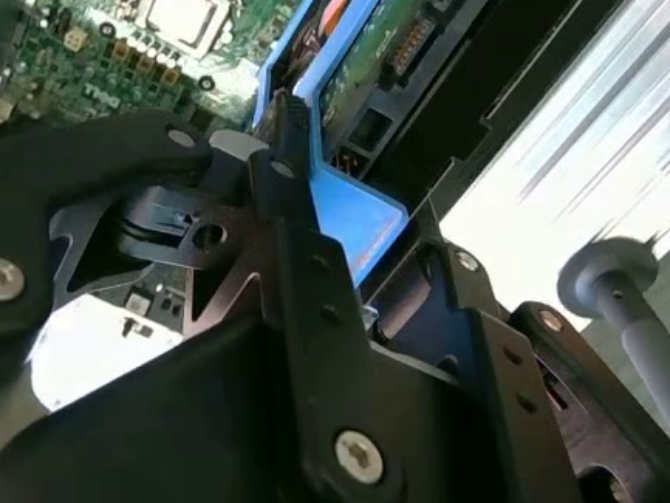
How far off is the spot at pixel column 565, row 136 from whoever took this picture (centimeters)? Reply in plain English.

The distance from the camera to the spot at pixel column 565, row 136 is 46.5 centimeters.

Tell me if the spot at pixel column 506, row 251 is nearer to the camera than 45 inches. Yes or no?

yes

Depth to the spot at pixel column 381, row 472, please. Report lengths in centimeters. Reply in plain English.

The distance between the lens and the spot at pixel column 381, row 472 is 6.9 centimeters.

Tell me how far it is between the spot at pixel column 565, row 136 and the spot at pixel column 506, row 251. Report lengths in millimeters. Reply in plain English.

The spot at pixel column 565, row 136 and the spot at pixel column 506, row 251 sit about 108 millimeters from each other.

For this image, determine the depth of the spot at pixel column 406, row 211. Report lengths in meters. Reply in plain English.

The spot at pixel column 406, row 211 has a depth from the camera of 0.140 meters.

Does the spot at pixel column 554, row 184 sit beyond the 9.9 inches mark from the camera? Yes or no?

yes

